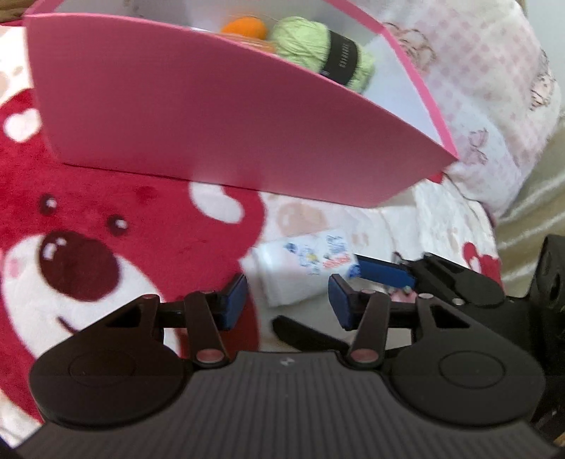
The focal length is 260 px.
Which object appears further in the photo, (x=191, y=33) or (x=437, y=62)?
(x=437, y=62)

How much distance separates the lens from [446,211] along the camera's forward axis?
13.65 inches

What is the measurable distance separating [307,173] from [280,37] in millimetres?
157

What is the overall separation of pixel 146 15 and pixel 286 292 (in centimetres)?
30.3

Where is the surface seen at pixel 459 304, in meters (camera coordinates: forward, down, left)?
(0.139, 0.051, -0.112)

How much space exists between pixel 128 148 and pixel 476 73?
44.5cm

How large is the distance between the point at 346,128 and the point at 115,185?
139mm

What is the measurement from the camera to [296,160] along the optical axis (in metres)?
0.161

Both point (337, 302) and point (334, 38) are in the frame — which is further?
point (334, 38)

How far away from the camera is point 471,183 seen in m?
0.391

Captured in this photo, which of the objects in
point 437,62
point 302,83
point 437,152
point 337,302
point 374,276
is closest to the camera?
point 302,83

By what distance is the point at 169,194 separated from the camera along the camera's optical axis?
0.518 feet

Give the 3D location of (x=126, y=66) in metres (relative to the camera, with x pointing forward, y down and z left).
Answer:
(0.077, -0.062, 0.061)

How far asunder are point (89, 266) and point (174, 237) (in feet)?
0.181

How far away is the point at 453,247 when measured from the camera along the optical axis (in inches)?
12.67

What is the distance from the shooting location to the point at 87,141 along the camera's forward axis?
0.367ft

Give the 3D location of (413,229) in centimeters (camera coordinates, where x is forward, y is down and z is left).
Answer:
(27.8, 0.5, -14.6)

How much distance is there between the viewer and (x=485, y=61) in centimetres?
25.7

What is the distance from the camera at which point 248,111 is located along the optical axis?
0.116 meters

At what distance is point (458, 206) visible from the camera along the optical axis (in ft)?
1.243

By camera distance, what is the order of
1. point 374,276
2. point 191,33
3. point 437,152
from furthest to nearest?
point 374,276, point 437,152, point 191,33

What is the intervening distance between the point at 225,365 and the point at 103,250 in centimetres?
10.8

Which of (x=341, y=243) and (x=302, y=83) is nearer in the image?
(x=302, y=83)
